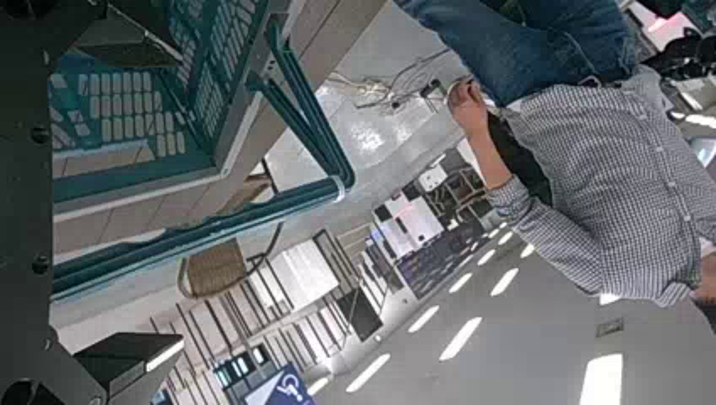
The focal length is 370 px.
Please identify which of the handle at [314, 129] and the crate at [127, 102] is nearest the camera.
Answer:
the handle
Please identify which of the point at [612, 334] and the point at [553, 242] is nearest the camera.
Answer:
the point at [553, 242]
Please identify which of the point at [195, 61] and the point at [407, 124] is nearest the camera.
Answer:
the point at [195, 61]
